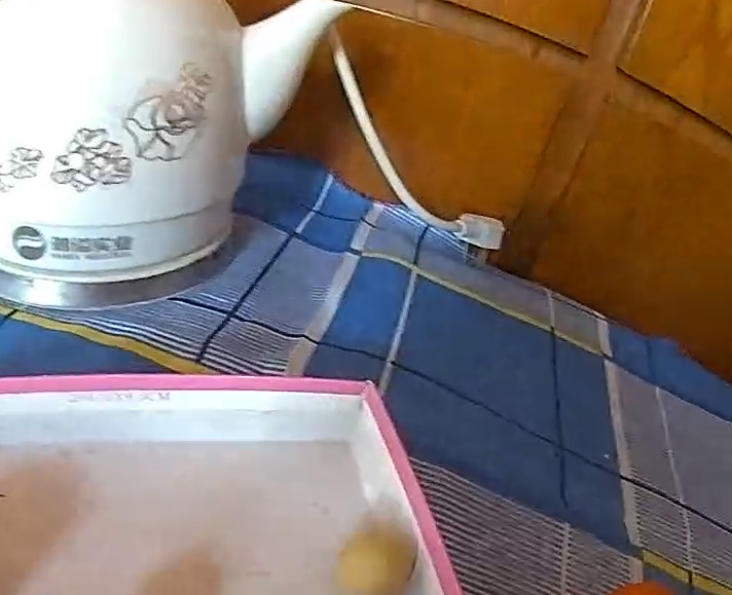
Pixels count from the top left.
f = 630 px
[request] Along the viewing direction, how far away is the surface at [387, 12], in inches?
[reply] About 15.8 inches from the camera.
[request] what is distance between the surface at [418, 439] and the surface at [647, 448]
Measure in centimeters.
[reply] About 15.3 centimeters.
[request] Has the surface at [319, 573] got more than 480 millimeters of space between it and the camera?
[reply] no
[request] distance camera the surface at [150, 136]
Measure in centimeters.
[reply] Its depth is about 25.5 centimeters.
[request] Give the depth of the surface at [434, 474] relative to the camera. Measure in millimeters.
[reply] Around 250 millimeters.
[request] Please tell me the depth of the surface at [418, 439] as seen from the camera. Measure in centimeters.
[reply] Roughly 26.4 centimeters from the viewpoint.
